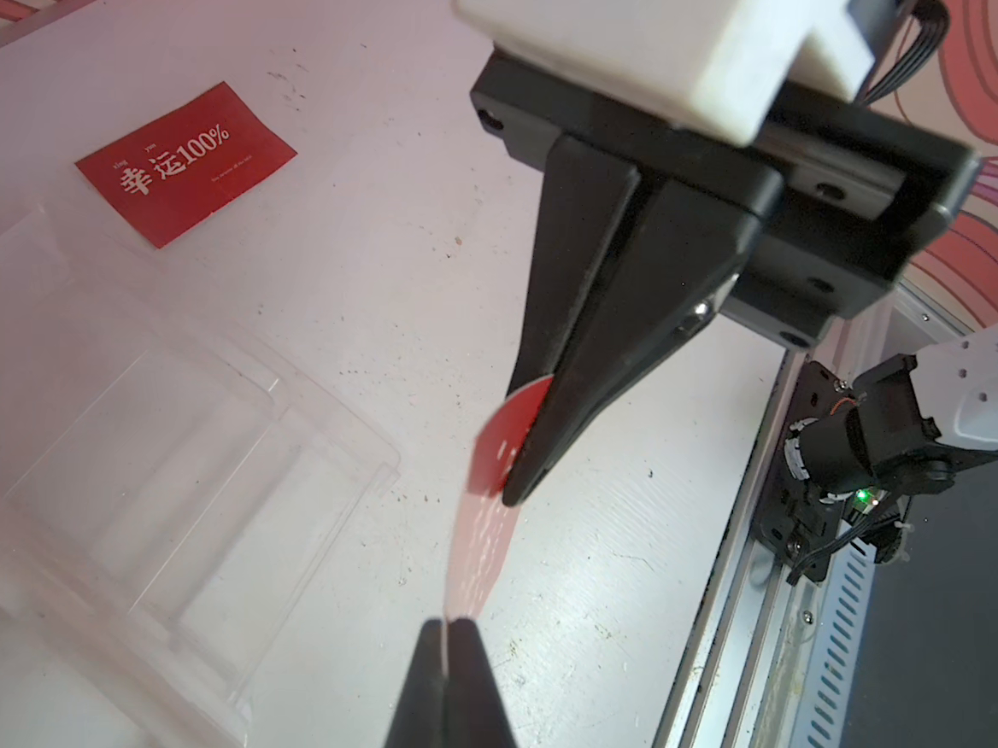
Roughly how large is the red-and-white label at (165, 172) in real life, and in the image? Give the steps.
Actual size ≈ 14.1 cm
Endpoints: (114, 207), (254, 114)
Apparent size = √((254 − 114)² + (207 − 114)²) = 168 px
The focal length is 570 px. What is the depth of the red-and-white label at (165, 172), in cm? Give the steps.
Depth = focal length × actual size / apparent size = 570 × 14.1 / 168 = 47.8 cm
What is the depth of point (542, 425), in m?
0.139
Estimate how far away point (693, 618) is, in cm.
44.8
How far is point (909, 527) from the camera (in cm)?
52.4
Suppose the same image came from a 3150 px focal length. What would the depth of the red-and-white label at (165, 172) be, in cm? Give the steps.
Depth = focal length × actual size / apparent size = 3150 × 14.1 / 168 = 264.4 cm
